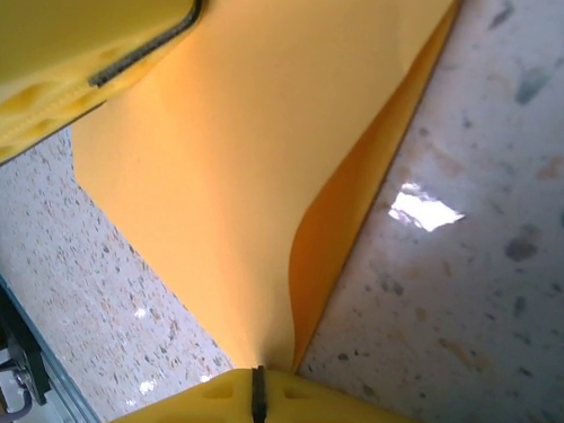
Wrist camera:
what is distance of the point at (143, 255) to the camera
I'd estimate 11.9 cm.

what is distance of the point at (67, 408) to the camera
I'd estimate 29.7 cm.

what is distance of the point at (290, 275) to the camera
I'd estimate 7.7 cm.

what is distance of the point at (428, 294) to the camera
I'd estimate 5.9 cm.

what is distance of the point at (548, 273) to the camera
I'd estimate 4.8 cm.

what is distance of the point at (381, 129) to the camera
I'd estimate 5.6 cm.

